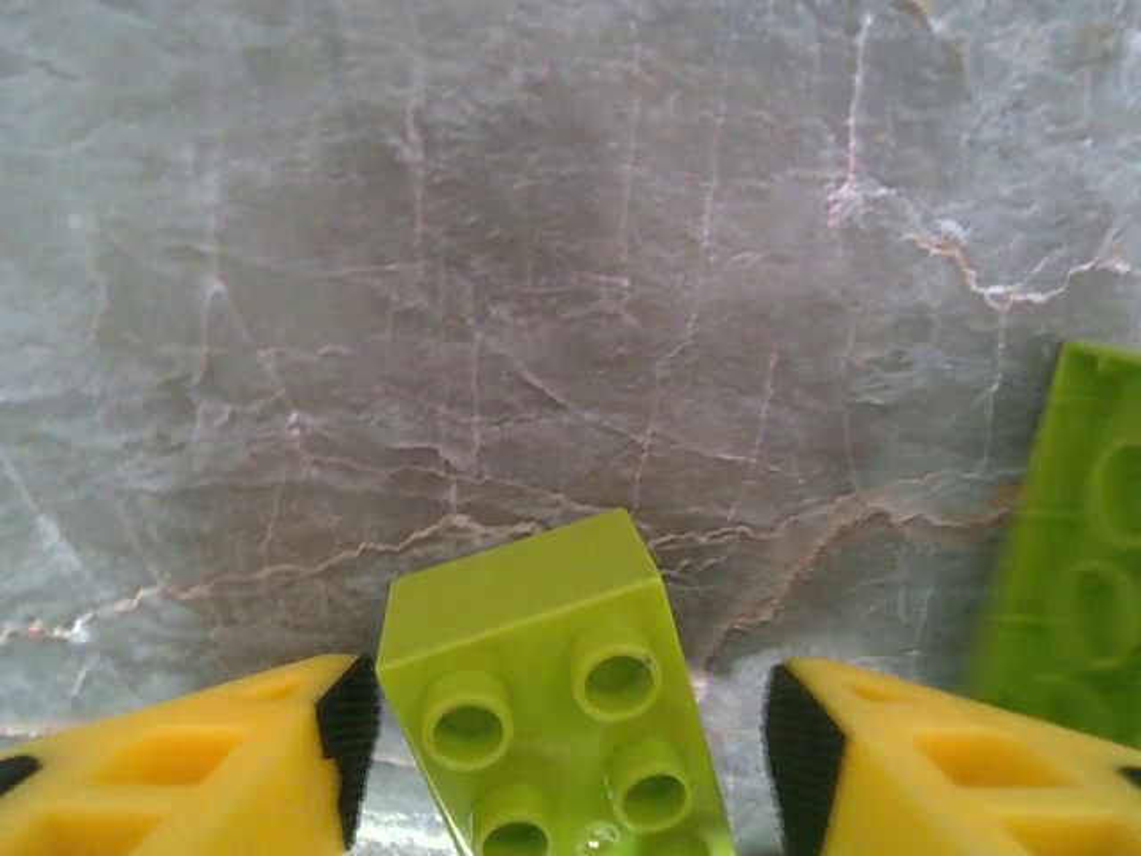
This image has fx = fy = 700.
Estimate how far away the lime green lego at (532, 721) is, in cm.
7.4
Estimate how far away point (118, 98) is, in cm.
7.1
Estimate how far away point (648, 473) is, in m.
0.090
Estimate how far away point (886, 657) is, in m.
0.104
